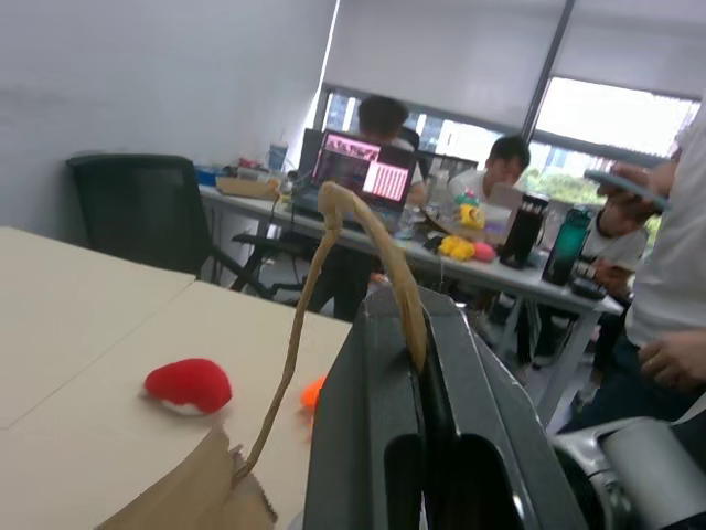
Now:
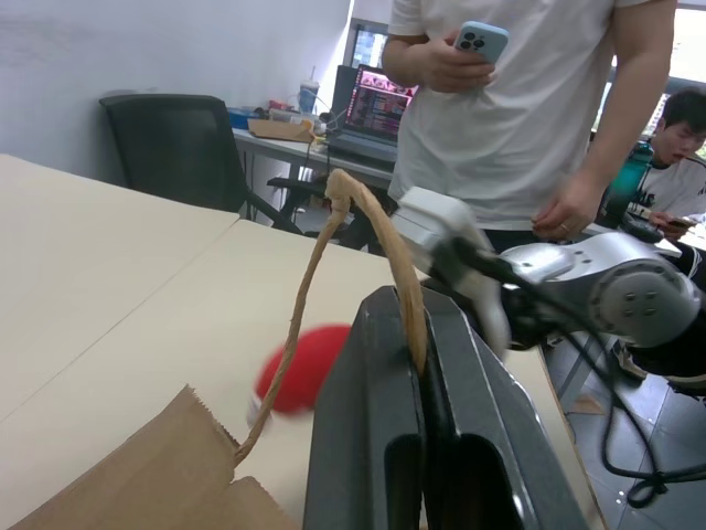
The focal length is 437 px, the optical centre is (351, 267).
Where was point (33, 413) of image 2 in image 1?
out of view
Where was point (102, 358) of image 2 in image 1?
[37, 431]
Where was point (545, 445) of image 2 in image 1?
on the gripper
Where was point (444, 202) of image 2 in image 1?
moved
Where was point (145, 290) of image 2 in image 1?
[91, 358]
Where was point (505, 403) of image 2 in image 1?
on the gripper
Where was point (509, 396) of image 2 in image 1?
on the gripper
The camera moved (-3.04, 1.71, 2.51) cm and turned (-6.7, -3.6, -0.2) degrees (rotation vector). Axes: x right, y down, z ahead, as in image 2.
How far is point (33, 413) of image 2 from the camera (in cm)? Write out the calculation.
In image 1: out of view, so can't triangulate
Depth: about 32.6 cm
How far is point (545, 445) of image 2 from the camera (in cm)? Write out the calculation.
In image 1: it moves with the camera, so can't triangulate
Depth: about 6.1 cm
